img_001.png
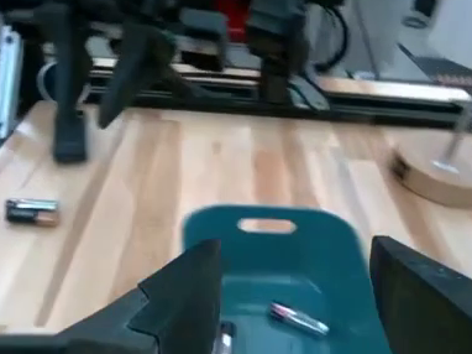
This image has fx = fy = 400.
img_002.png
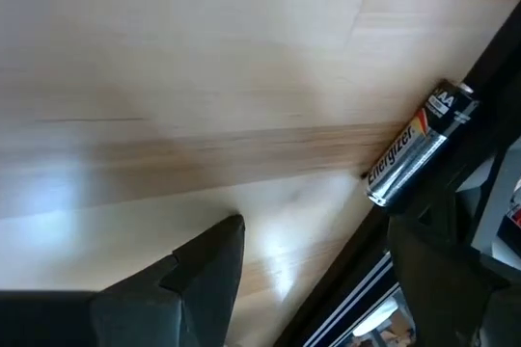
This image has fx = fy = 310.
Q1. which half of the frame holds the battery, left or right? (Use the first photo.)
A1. Left.

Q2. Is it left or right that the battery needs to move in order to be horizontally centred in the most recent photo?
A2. Left.

